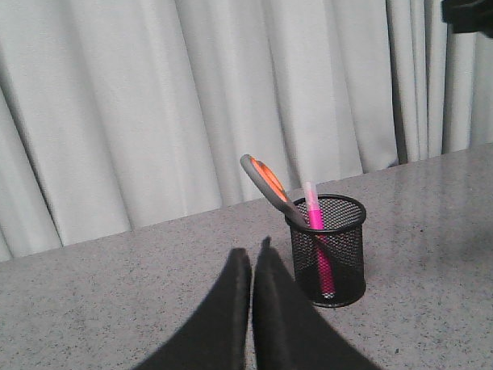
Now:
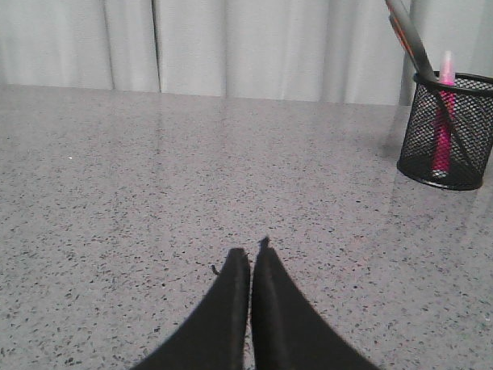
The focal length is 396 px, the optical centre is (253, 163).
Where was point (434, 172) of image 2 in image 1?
[324, 295]
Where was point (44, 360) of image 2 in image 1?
out of view
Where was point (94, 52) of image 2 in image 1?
out of view
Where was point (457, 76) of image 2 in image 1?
[320, 198]
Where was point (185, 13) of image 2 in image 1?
[69, 169]
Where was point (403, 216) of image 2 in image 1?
hidden
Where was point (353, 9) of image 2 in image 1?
[228, 123]
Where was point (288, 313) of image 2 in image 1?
on the gripper
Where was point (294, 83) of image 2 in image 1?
[194, 199]
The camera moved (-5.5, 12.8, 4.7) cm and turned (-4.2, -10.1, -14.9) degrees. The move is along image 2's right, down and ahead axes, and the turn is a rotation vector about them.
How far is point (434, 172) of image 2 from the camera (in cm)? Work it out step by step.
Same point in image 1: (324, 295)
Lens distortion: small
With the camera's turn undone = (324, 295) rotated by (4.2, 10.1, 14.9) degrees = (362, 291)
Disparity in y = 291 − 172 = 119 px
Pixels from centre = 291 − 163 = 128 px
Depth = (focal length × move down − pixels from centre × move ahead) ÷ disparity = (396 × 12.8 − 128 × 4.7) ÷ 119 = (5068.8 − 601.6) ÷ 119 = 4467.2 ÷ 119 = 37.5 cm
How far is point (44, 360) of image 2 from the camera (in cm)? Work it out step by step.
Same point in image 1: out of view, so can't triangulate
Depth ≈ 18.4 cm
